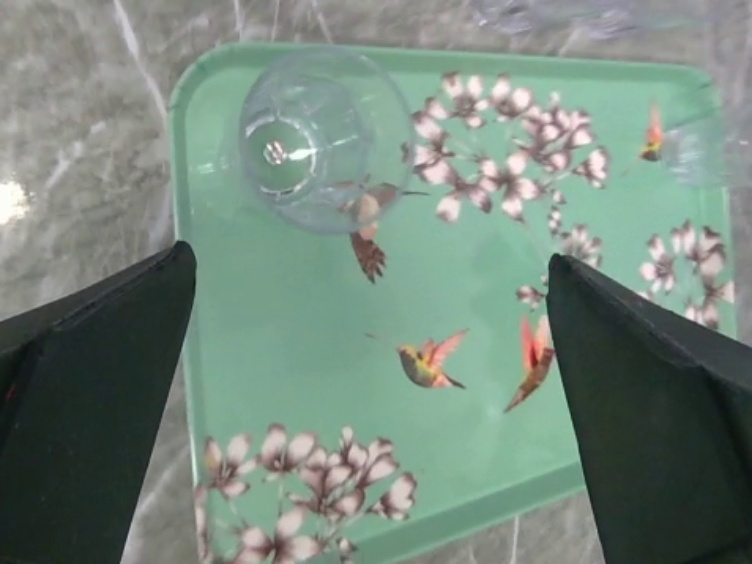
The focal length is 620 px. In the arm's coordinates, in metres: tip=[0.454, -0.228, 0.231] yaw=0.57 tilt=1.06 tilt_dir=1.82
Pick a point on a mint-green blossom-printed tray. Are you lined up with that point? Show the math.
Mint-green blossom-printed tray: pixel (330, 460)
Where the gripper would land if it went straight down: (198, 257)
Error right in the image ≈ 0.080 m
Error up in the image ≈ -0.119 m
Image right, in the arm's axes = (cos(yaw), sin(yaw)) = (cos(0.57), sin(0.57)) = (0.842, 0.540)
Image up, in the arm's axes = (-sin(yaw), cos(yaw)) = (-0.540, 0.842)
Move = error right × image right + error up × image up = 0.080 × (0.842, 0.540) + (-0.119) × (-0.540, 0.842) = (0.132, -0.057) m
Target = tip + move = (0.454, -0.228) + (0.132, -0.057) = (0.586, -0.285) m
Length of the move = √(0.132² + (-0.057)²) = 0.144 m
Lined up (within 0.02 m)? 0.144 ≥ 0.02, so no
